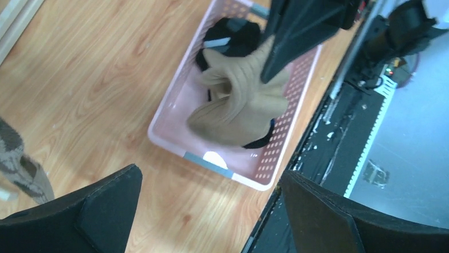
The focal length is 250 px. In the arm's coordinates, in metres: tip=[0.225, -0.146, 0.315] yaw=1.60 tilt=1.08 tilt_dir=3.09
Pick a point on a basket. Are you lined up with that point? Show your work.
Basket: pixel (249, 166)
Going straight down, the gripper lands at: (186, 183)
Offset right in the image ≈ 0.116 m
Offset up in the image ≈ 0.036 m
Image right, in the arm's axes = (cos(yaw), sin(yaw)) = (cos(1.60), sin(1.60)) = (-0.029, 1.000)
Image up, in the arm's axes = (-sin(yaw), cos(yaw)) = (-1.000, -0.029)
Move = offset right × image right + offset up × image up = 0.116 × (-0.029, 1.000) + 0.036 × (-1.000, -0.029) = (-0.039, 0.115) m
Target = tip + move = (0.225, -0.146) + (-0.039, 0.115) = (0.186, -0.031) m
Length of the move = √((-0.039)² + 0.115²) = 0.121 m
Lined up (within 0.02 m)? 0.121 ≥ 0.02, so no
